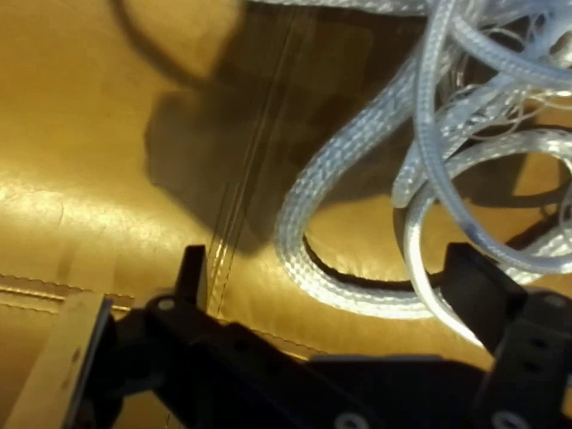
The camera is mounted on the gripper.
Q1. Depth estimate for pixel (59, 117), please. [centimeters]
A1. Roughly 17.0 cm from the viewpoint.

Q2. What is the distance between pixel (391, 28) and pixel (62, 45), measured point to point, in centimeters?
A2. Estimated: 12.1 cm.

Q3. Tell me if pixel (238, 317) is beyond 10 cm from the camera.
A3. yes

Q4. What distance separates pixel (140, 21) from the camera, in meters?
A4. It's 0.154 m away.

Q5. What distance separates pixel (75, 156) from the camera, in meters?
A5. I'd say 0.180 m.

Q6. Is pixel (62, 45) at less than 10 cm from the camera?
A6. no

